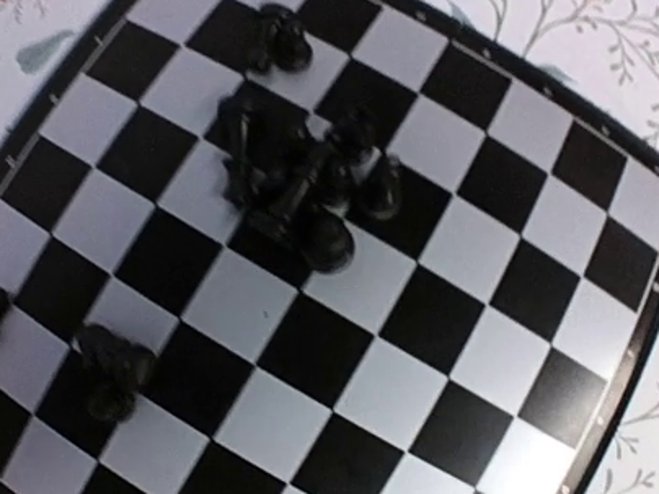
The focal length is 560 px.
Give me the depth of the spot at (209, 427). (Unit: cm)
About 19.0 cm.
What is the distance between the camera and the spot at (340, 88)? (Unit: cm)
About 22.0 cm.
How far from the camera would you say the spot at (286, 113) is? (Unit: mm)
About 216 mm.
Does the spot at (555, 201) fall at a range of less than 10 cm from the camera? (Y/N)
N.
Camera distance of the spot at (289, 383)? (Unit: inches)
About 7.7 in.
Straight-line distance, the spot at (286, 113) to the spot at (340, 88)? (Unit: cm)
About 2.4 cm.
